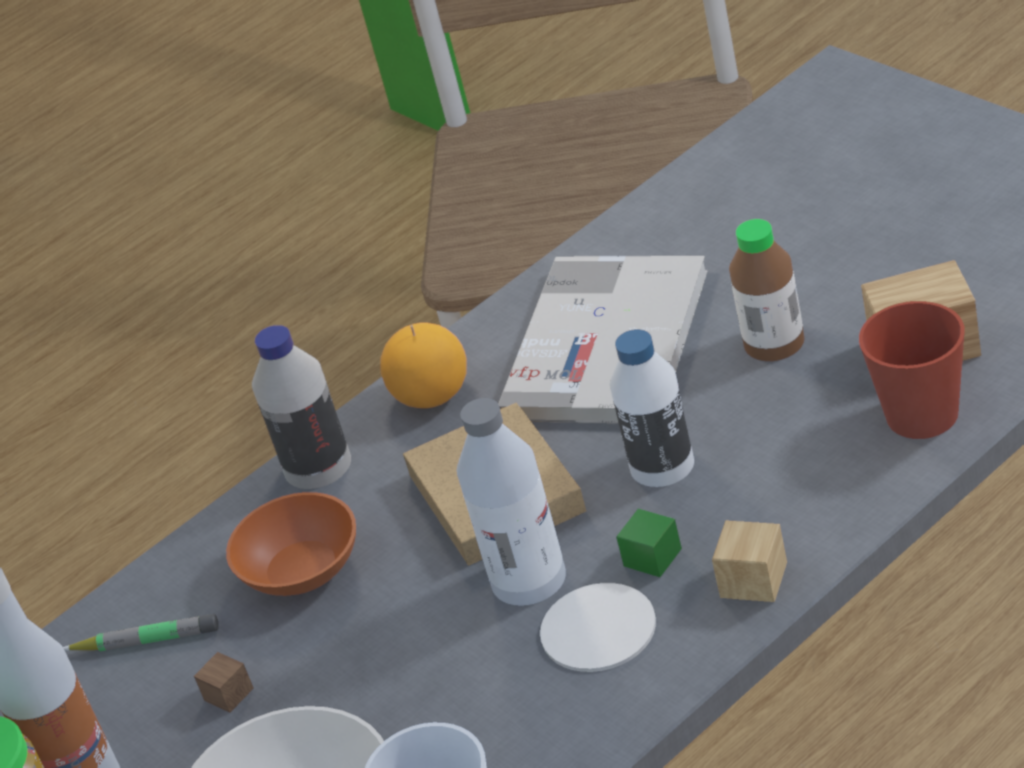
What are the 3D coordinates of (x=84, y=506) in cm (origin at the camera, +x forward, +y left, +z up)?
(358.0, 64.2, -18.4)

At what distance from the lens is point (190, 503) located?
353.3 centimetres

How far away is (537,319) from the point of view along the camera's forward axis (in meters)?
2.135

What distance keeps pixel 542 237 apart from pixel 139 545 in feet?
2.739

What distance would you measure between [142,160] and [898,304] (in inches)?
101.45

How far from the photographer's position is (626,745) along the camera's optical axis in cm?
175.3

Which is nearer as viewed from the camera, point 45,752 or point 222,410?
point 45,752

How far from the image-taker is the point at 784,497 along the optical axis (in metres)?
1.918

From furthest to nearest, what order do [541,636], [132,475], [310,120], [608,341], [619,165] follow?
1. [310,120]
2. [132,475]
3. [619,165]
4. [608,341]
5. [541,636]

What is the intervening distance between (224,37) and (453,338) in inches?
103.15

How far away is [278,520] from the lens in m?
1.997

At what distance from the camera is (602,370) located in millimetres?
2061

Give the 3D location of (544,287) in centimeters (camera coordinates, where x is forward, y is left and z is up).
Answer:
(216.9, -3.0, 8.8)

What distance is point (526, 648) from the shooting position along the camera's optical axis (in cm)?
185.0

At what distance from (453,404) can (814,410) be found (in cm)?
32.2

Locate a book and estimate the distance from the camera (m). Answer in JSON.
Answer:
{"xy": [589, 327], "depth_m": 2.110}

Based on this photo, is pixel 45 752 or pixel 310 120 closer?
pixel 45 752

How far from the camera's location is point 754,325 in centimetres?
202.9

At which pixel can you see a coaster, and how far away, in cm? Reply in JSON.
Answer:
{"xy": [598, 627], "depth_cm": 184.5}
